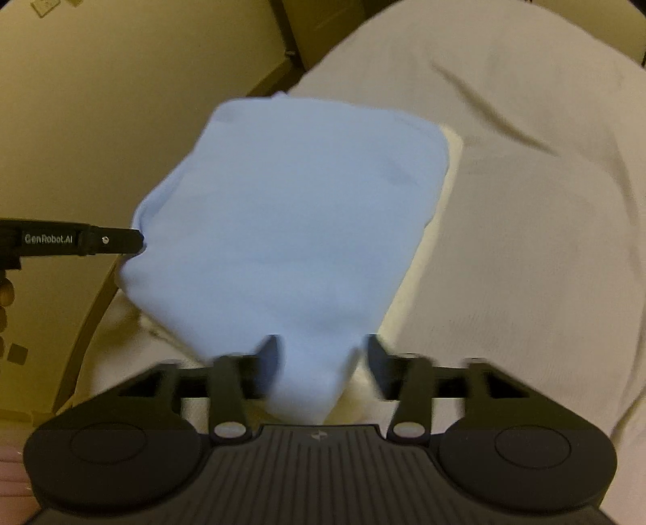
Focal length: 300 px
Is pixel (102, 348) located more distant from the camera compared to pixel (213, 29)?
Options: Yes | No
No

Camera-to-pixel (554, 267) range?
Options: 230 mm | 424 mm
230 mm

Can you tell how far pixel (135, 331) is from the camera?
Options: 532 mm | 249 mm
249 mm

